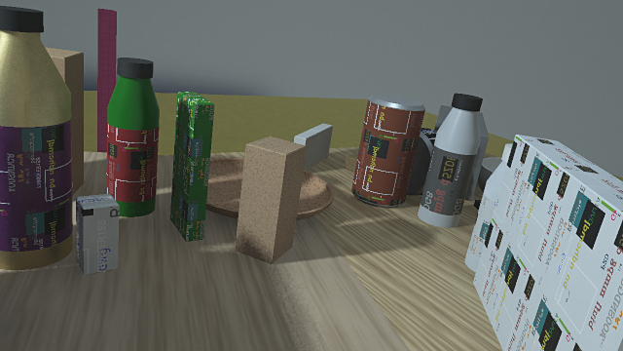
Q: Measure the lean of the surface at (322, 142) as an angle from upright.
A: 0 degrees
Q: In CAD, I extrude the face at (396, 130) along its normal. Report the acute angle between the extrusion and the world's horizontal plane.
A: 0 degrees
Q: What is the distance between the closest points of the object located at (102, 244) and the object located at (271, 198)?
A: 10 centimeters
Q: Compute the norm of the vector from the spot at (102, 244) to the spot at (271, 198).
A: 13 centimeters
